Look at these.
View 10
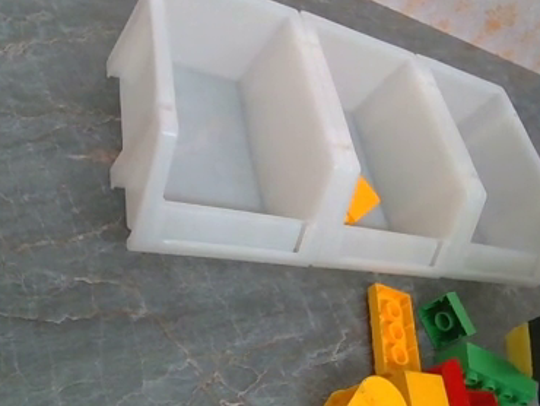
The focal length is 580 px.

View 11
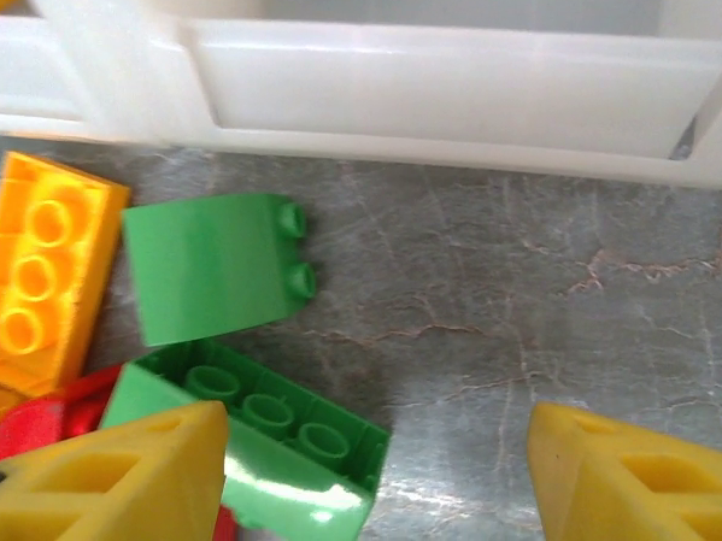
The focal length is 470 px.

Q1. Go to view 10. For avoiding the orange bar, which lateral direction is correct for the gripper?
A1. Left

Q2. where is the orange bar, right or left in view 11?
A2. Left

